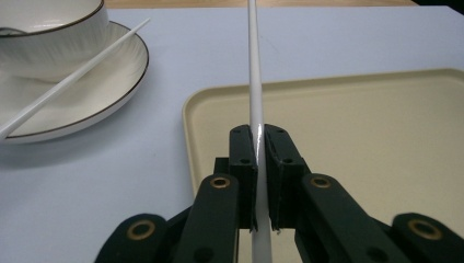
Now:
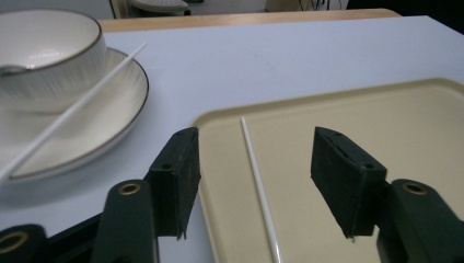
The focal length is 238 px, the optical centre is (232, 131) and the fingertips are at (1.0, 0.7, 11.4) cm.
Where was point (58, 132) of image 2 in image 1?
[56, 99]
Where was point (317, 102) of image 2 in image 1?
[319, 86]
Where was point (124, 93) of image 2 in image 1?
[125, 67]
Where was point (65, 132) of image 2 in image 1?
[63, 100]
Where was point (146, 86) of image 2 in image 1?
[146, 60]
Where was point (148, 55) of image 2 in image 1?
[153, 32]
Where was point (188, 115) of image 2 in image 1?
[187, 91]
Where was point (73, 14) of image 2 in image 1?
out of view
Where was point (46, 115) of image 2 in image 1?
[46, 83]
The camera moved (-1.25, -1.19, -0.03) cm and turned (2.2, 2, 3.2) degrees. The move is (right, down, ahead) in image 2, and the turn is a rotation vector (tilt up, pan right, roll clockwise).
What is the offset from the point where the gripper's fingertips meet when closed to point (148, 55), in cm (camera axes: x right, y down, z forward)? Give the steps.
Same point in image 1: (153, 32)
Lens distortion: small
Without the rotation = (153, 32) rotated by (-2.2, -2, -3.2) degrees = (140, 46)
Disparity in y = 46 - 55 = -9 px, too small to triangulate
Depth by eye ~ 32.5 cm
Right of the camera = (x - centre x) * depth / focal length = (148 - 232) * 32.5 / 238 = -11.5 cm
Down from the camera = (y - centre y) * depth / focal length = (55 - 131) * 32.5 / 238 = -10.4 cm
Offset = (right, down, depth) - fingertips = (-11.5, -10.4, 32.5) - (1.0, 0.7, 11.4) = (-12.5, -11.1, 21.1) cm
Would the fingertips close on that exact spot? no
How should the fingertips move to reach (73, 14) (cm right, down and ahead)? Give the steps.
Same point in image 1: out of view, so can't triangulate
Depth by eye ~ 23.7 cm
Right of the camera ~ -15.9 cm
Down from the camera ~ -11.8 cm
Offset = (right, down, depth) - fingertips = (-15.9, -11.8, 23.7) - (1.0, 0.7, 11.4) = (-16.9, -12.5, 12.3) cm
Would the fingertips close on that exact spot? no
